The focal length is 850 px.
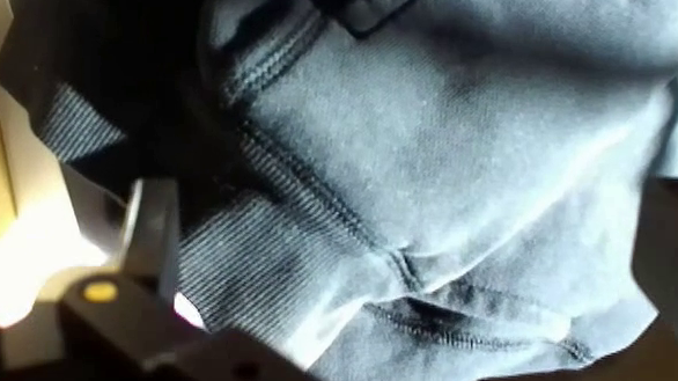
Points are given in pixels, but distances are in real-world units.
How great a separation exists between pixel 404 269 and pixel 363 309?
6.2cm

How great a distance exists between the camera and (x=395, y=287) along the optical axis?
0.301 meters

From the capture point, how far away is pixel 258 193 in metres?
0.273

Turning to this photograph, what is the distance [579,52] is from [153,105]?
151 mm

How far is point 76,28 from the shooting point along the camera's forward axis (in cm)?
28.3

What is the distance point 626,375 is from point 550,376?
37 mm

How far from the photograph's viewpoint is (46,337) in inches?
4.44

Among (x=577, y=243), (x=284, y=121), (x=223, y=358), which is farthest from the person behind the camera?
(x=577, y=243)

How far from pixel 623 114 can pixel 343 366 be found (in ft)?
0.477

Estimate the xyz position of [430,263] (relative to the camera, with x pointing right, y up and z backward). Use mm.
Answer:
(30, -24, -295)

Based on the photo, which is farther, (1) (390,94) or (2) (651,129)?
(2) (651,129)

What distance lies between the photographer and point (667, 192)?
15.9 centimetres

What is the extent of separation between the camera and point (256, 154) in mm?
266

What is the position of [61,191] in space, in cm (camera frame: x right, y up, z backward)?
(-11.6, -0.1, -34.5)

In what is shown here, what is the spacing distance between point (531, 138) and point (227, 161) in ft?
0.336

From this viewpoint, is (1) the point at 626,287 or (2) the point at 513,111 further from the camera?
(1) the point at 626,287

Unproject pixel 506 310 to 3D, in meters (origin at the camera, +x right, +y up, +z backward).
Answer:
(0.067, -0.049, -0.360)

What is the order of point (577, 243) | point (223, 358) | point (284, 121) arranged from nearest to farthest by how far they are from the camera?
point (223, 358), point (284, 121), point (577, 243)

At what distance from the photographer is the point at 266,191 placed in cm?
27.2

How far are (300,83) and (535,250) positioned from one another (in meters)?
0.136

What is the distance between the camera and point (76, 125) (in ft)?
0.932

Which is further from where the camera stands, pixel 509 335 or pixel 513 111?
pixel 509 335

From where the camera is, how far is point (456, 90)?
0.918 feet
